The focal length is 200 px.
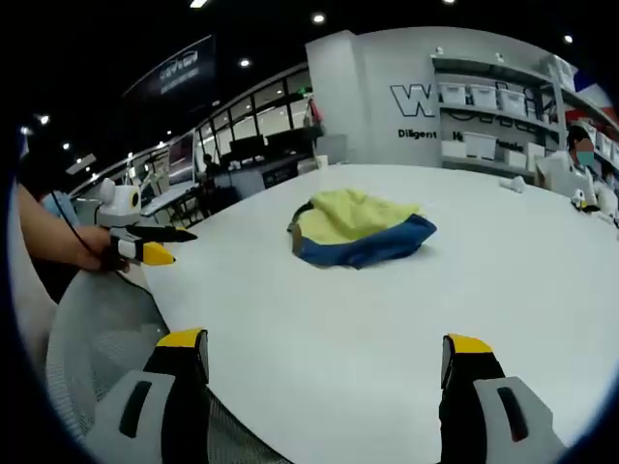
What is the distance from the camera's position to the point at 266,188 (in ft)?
7.702

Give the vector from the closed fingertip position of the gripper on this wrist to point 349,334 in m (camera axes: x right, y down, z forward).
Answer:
(0.021, 0.049, 0.083)

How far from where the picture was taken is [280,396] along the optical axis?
0.153m

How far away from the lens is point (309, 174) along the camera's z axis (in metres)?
1.093

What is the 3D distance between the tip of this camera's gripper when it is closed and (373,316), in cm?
11.8

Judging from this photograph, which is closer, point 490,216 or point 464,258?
point 464,258

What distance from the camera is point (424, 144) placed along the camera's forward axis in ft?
7.312

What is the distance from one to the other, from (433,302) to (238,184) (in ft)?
8.999

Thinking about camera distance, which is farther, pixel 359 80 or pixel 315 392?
pixel 359 80

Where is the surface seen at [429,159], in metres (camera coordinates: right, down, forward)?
(1.434, -1.077, 2.275)

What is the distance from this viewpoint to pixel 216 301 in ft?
0.949

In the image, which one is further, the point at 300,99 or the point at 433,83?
the point at 300,99

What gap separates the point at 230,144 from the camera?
8.415ft

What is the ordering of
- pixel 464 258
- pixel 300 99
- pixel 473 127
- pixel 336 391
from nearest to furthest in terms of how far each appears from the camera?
pixel 336 391, pixel 464 258, pixel 473 127, pixel 300 99

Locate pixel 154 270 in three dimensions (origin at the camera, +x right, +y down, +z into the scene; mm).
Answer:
(-446, 76, 410)

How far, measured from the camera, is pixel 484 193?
0.539 m

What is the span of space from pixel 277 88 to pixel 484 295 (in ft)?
15.157

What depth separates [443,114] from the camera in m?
1.879

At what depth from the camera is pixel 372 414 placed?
12.6cm

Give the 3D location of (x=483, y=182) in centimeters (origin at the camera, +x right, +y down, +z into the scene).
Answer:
(71.4, -26.2, 66.6)

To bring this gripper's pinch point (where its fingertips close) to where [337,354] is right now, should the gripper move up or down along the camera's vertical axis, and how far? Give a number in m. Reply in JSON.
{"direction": "down", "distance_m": 0.063}

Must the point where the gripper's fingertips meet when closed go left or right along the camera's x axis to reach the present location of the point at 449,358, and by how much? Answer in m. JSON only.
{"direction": "right", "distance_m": 0.050}

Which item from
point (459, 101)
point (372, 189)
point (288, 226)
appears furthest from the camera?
point (459, 101)

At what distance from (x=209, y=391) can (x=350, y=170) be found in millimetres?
1071

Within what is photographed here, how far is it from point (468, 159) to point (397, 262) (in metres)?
2.039

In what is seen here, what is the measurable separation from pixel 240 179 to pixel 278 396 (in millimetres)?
2697

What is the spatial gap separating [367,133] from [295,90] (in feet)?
6.618
